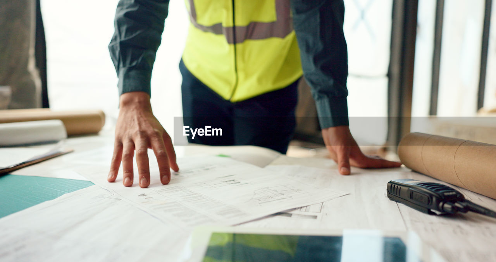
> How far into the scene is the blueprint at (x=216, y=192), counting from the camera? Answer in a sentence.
I'd say 56.3cm.
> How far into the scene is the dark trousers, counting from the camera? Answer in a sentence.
I'd say 112.8cm.
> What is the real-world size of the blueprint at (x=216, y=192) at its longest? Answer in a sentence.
I'd guess 41.9cm.
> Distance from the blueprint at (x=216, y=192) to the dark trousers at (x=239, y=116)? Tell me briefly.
Somewhere around 58.4cm.
